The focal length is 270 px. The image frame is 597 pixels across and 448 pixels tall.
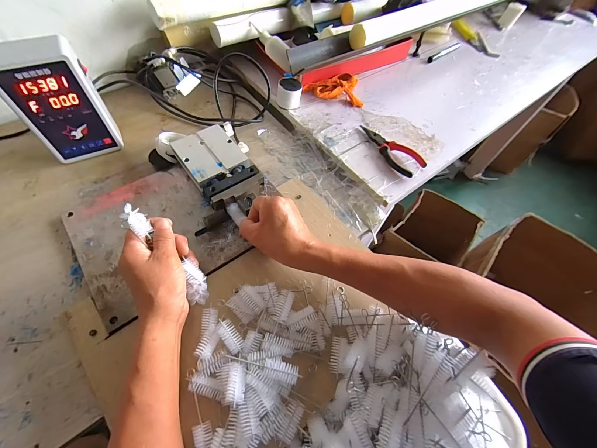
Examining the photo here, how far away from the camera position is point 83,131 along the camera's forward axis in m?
0.485

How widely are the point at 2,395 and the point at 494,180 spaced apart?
7.270ft

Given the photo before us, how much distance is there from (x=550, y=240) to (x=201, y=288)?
1.229 meters

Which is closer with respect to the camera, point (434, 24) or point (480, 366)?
point (480, 366)

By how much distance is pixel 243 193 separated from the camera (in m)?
0.447

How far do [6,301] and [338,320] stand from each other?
0.468 meters

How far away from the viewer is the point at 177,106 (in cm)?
63.2

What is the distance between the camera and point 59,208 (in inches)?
18.36

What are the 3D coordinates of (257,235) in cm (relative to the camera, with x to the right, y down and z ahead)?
(-5.5, 1.6, 37.2)

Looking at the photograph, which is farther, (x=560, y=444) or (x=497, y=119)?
(x=497, y=119)

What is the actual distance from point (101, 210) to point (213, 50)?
1.618 ft

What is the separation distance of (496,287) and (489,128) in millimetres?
520

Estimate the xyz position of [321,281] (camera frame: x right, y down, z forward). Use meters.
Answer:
(0.035, 0.087, 0.415)

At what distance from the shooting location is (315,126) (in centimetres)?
59.3

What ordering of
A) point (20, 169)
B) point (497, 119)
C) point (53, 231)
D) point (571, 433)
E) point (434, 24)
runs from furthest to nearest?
point (434, 24)
point (497, 119)
point (20, 169)
point (53, 231)
point (571, 433)

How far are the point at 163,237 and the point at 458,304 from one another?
14.29 inches

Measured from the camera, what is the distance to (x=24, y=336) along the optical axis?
0.364m

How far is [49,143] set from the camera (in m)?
0.478

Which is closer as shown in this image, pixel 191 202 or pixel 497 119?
pixel 191 202

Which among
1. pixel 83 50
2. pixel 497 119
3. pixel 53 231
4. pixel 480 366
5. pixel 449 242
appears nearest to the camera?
pixel 480 366

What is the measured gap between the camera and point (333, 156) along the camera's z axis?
551 millimetres

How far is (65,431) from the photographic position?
12.38 inches

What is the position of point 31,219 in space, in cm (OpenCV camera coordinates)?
(-44.5, -0.8, 45.5)
